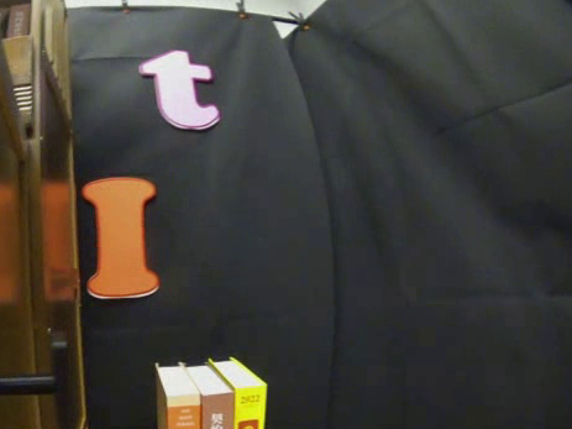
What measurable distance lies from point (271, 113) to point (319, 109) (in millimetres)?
182

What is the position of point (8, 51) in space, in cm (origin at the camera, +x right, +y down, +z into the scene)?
(-29.6, -24.8, 36.1)

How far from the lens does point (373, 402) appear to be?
94.0 centimetres

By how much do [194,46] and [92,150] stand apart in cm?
52.6

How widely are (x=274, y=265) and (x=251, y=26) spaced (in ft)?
2.99

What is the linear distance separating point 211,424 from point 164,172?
0.73m

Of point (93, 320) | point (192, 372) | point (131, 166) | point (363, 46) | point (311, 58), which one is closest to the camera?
point (192, 372)

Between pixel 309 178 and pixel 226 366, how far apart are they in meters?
0.71

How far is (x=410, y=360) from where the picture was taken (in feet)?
2.90

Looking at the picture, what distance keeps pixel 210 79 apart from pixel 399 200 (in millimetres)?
640

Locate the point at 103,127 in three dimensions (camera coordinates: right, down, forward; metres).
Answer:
(-0.451, -0.271, 0.938)

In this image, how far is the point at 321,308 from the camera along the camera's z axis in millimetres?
1080

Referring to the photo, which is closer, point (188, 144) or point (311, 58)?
point (188, 144)

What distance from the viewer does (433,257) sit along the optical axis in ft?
2.90

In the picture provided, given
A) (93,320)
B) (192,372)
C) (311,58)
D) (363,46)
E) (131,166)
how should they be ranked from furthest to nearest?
1. (311,58)
2. (363,46)
3. (131,166)
4. (93,320)
5. (192,372)

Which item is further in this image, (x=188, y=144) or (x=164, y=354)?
(x=188, y=144)

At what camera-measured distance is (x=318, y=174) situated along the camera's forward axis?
1167 millimetres

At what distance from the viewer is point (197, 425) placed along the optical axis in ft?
1.40

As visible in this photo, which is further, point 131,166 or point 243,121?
point 243,121

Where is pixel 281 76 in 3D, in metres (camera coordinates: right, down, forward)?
(0.028, -0.496, 1.225)

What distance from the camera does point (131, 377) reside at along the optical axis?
841mm

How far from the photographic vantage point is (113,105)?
96.6cm

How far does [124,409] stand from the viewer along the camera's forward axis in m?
0.81
